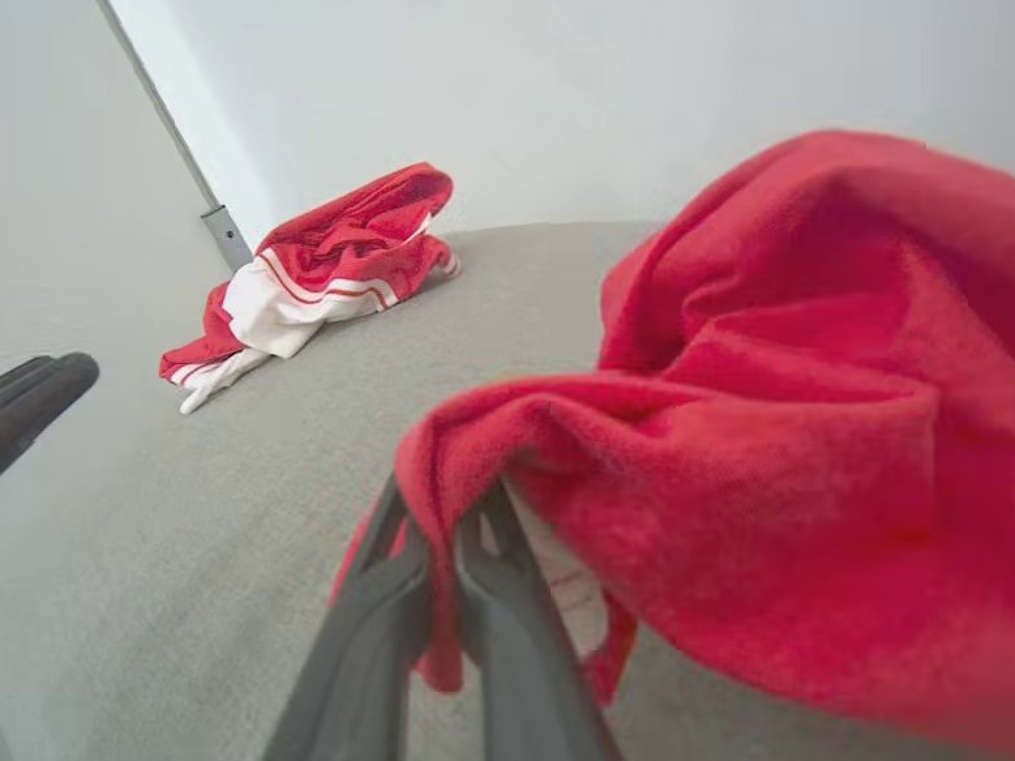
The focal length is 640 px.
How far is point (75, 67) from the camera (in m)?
0.89
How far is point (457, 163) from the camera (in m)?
0.78
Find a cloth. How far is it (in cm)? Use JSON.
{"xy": [347, 257], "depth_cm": 45.4}
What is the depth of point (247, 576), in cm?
28.9
